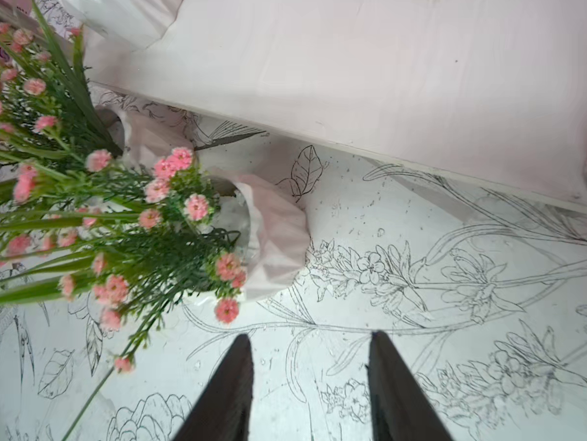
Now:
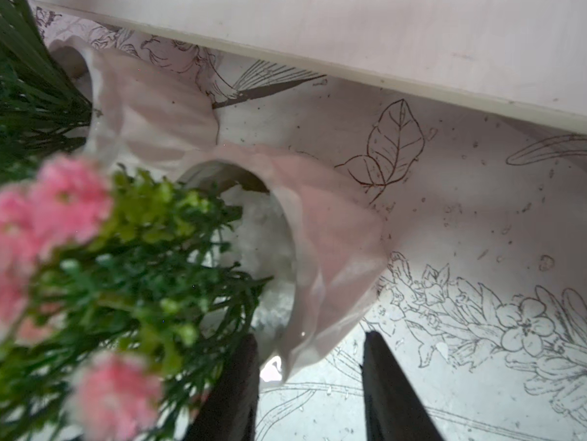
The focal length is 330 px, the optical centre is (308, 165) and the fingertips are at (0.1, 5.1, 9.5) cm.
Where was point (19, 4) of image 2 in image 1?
[83, 83]
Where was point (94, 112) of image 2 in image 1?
[125, 148]
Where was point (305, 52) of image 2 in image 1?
[250, 118]
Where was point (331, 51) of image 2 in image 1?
[263, 118]
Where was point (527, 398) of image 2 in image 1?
[371, 308]
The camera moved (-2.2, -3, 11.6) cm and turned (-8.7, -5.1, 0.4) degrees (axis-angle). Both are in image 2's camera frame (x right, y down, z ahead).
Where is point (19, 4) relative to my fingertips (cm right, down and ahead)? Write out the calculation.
Same point in image 1: (83, 83)
Lens distortion: small
With the camera's turn undone = (83, 83) rotated by (8.7, 5.1, -0.4) degrees = (113, 35)
Disparity in x = 113 - 19 = 94 px
Pixels from centre = 113 - 308 = -195 px
Depth = (focal length · move right - pixels from centre · move ahead) / disparity = (330 · (-2.2) - (-195) · 11.6) / 94 = (-726 - (-2262)) / 94 = 1536 / 94 = 16.3 cm
Right of the camera ≈ -14.3 cm
Down from the camera ≈ -7.4 cm
Offset = (right, down, depth) - fingertips = (-14.3, -7.4, 16.3) - (0.1, 5.1, 9.5) = (-14.4, -12.5, 6.8) cm
Between the fingers? no
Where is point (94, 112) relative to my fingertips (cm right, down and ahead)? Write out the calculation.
Same point in image 1: (125, 148)
Lens distortion: small
With the camera's turn undone = (125, 148) rotated by (8.7, 5.1, -0.4) degrees = (158, 100)
Disparity in x = 158 - 94 = 64 px
Pixels from centre = 158 - 308 = -150 px
Depth = (focal length · move right - pixels from centre · move ahead) / disparity = (330 · (-2.2) - (-150) · 11.6) / 64 = (-726 - (-1740)) / 64 = 1014 / 64 = 15.8 cm
Right of the camera = (x - centre x) · depth / focal length = (94 - 308) · 15.8 / 330 = -10.2 cm
Down from the camera = (y - centre y) · depth / focal length = (112 - 165) · 15.8 / 330 = -2.5 cm
Offset = (right, down, depth) - fingertips = (-10.2, -2.5, 15.8) - (0.1, 5.1, 9.5) = (-10.3, -7.6, 6.3) cm
Between the fingers? no
